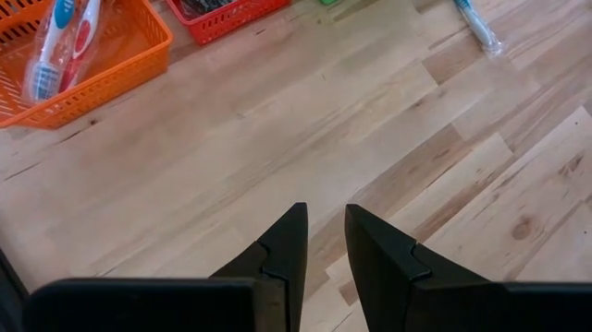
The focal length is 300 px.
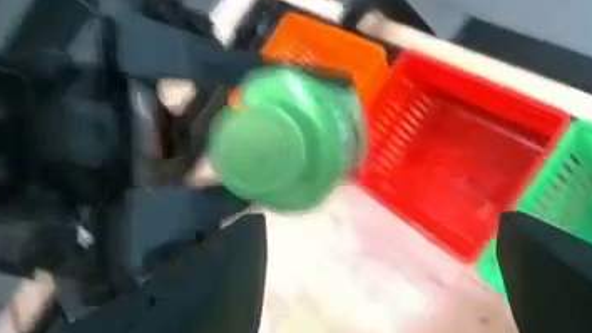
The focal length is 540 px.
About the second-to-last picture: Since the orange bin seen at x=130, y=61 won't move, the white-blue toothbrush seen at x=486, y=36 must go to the left in the image to meet it.
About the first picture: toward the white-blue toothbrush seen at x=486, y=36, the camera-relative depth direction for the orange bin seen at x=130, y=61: farther
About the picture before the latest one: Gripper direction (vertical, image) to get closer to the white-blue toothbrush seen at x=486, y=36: up.
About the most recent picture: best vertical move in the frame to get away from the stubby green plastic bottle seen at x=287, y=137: down
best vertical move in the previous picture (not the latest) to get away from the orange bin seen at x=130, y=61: down
